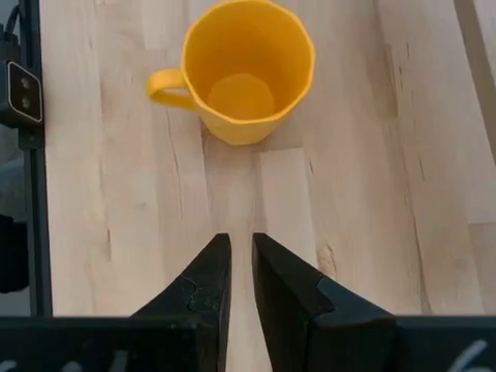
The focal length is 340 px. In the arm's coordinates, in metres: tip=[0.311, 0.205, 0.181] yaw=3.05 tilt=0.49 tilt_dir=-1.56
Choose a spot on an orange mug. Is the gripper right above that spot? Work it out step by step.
Orange mug: pixel (245, 67)
Spot straight below the gripper: (235, 237)
Offset right in the picture ≈ 0.009 m
Offset up in the picture ≈ 0.151 m
Picture right, in the arm's axes = (cos(yaw), sin(yaw)) = (cos(3.05), sin(3.05)) = (-0.996, 0.091)
Picture up, in the arm's axes = (-sin(yaw), cos(yaw)) = (-0.091, -0.996)
Move = offset right × picture right + offset up × picture up = 0.009 × (-0.996, 0.091) + 0.151 × (-0.091, -0.996) = (-0.023, -0.150) m
Target = tip + move = (0.311, 0.205) + (-0.023, -0.150) = (0.288, 0.055) m
Distance to move = √((-0.023)² + (-0.150)²) = 0.152 m
Lined up (within 0.02 m)? 0.152 ≥ 0.02, so no
